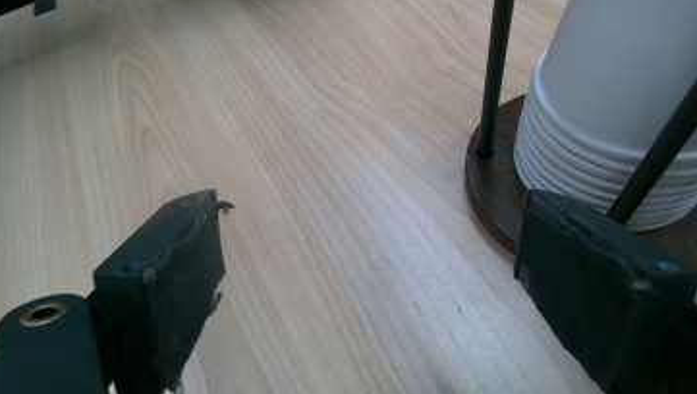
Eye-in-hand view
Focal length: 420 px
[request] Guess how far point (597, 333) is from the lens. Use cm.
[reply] approximately 7.3cm
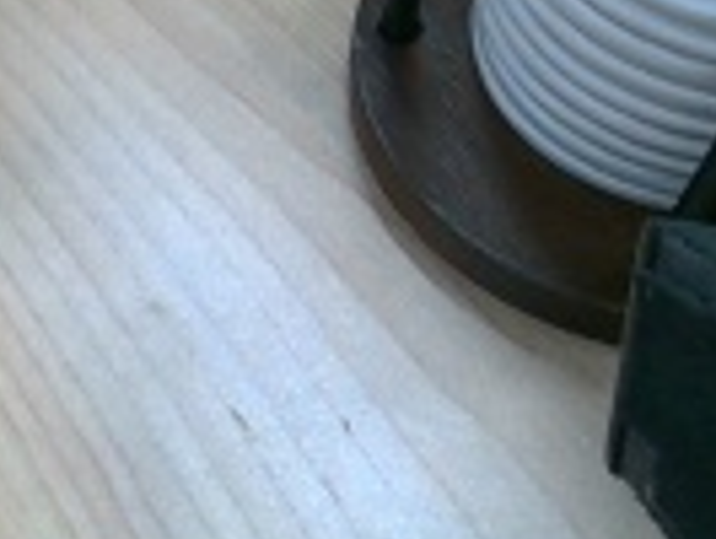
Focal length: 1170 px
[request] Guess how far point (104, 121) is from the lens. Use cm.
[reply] approximately 22.6cm
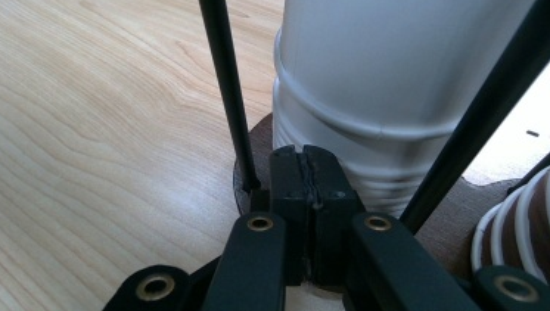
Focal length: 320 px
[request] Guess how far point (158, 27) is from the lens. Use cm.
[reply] approximately 25.5cm
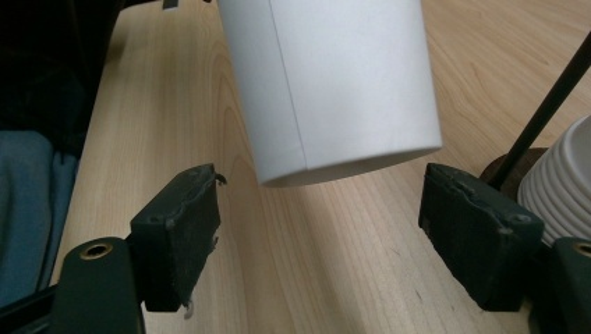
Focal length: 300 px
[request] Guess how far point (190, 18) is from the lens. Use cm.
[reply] approximately 37.8cm
